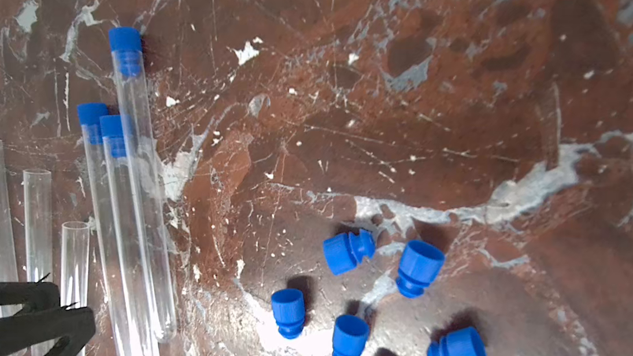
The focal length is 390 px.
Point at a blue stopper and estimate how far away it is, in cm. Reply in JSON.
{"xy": [424, 259], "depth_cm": 15.4}
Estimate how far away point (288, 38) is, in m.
0.176
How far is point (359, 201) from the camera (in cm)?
17.5
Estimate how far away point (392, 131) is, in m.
0.164
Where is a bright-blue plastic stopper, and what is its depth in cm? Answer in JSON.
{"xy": [458, 353], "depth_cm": 15.4}
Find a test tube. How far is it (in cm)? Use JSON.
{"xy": [134, 107], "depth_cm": 20.8}
